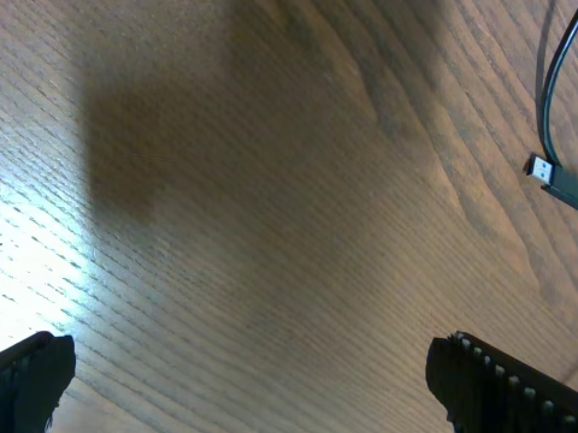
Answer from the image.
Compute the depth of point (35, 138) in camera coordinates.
13.6 centimetres
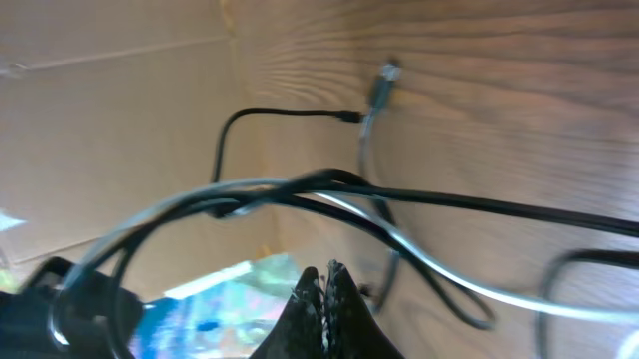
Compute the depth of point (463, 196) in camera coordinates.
21.7 centimetres
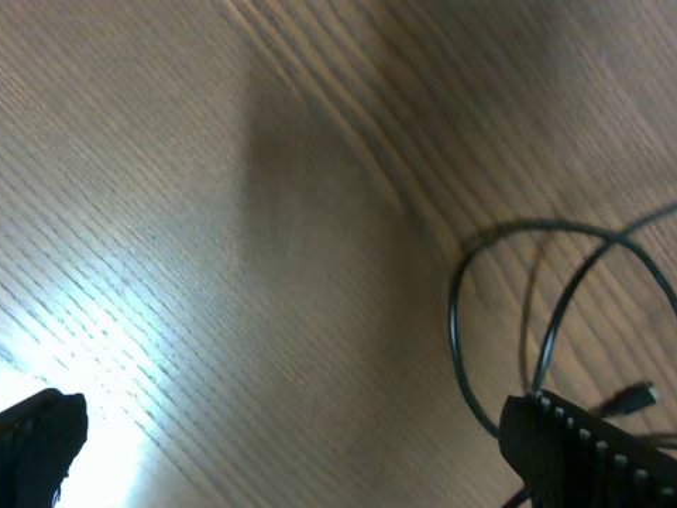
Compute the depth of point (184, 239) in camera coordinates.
22.3 centimetres
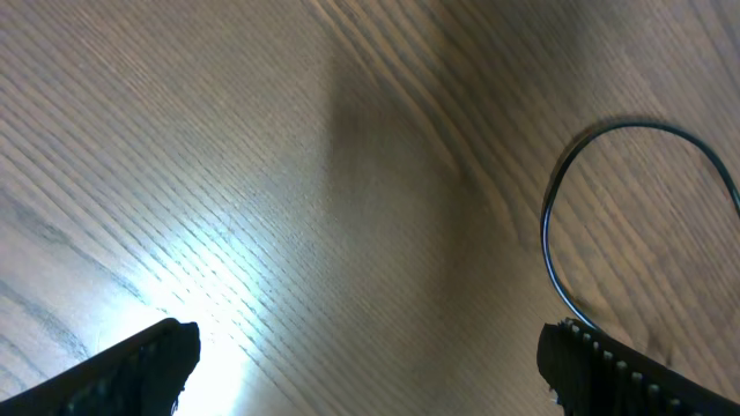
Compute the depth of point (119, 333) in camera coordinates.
22.5 centimetres
